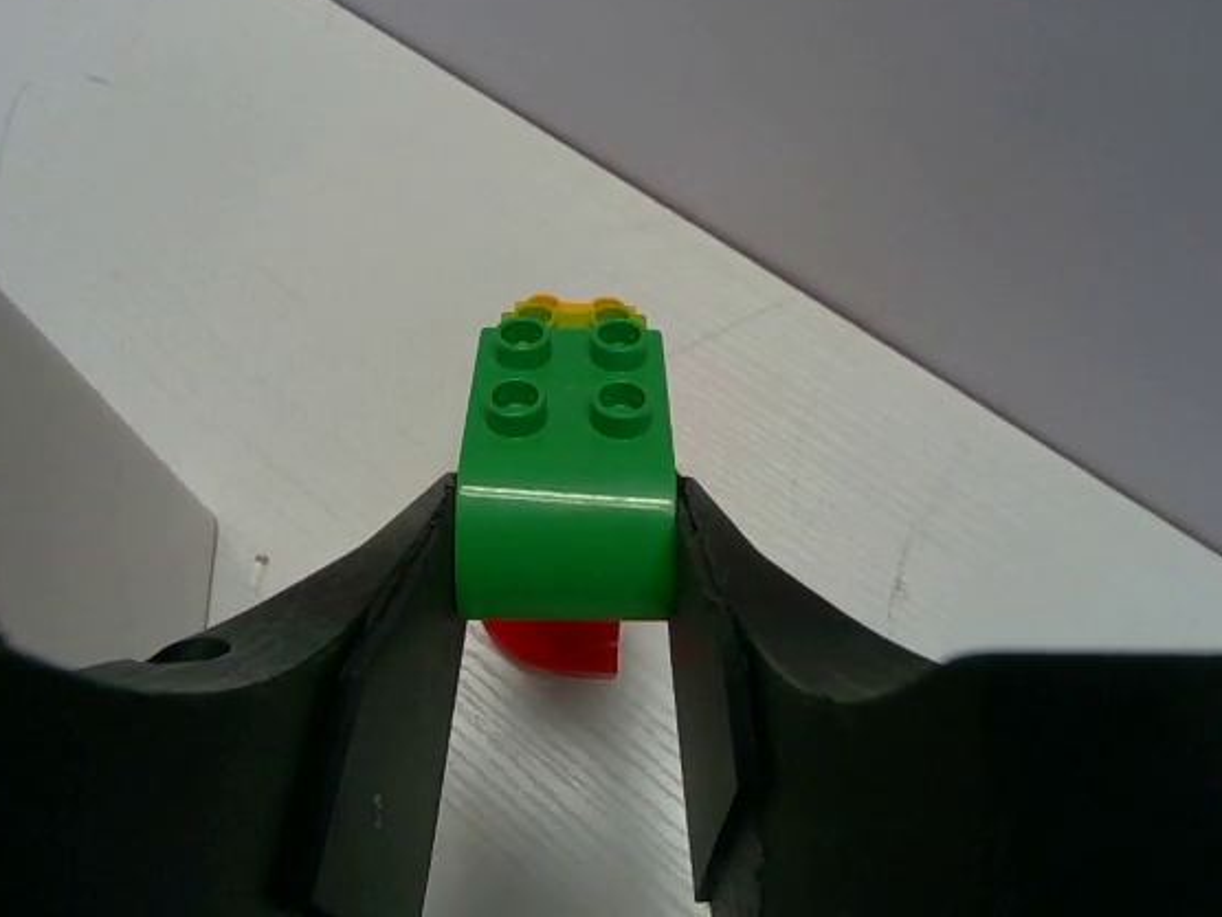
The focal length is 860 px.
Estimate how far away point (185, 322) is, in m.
0.26
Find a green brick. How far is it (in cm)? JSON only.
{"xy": [565, 493], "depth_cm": 12.3}
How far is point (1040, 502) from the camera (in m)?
0.25
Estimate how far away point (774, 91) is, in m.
0.23
